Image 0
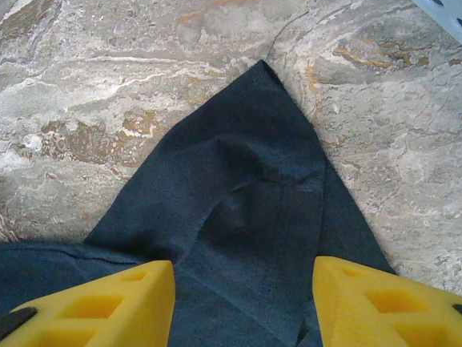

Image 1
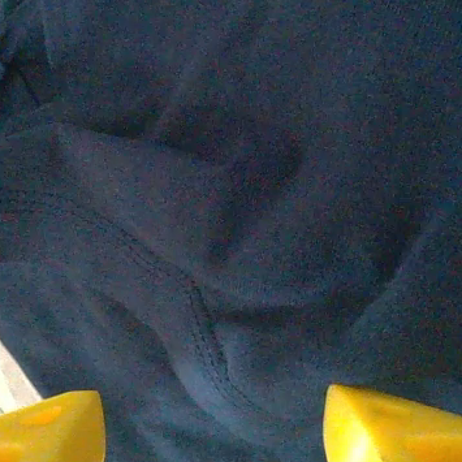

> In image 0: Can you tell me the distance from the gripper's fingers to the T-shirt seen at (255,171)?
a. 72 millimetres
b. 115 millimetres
a.
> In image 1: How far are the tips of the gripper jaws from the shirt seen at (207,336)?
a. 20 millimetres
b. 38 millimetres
b.
